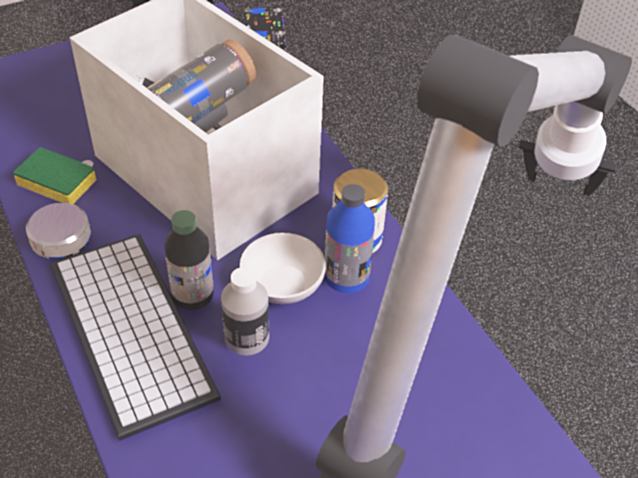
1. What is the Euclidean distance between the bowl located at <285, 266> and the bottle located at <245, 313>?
approx 6.9 inches
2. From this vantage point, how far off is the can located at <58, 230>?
Roughly 47.6 inches.
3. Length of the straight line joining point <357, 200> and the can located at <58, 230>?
It's about 17.0 inches.
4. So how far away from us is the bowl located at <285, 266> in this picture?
Close to 47.9 inches.
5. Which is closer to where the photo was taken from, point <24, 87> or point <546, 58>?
That would be point <546, 58>.
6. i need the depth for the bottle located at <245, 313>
That's 41.5 inches.
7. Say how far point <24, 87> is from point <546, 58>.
I get 39.3 inches.
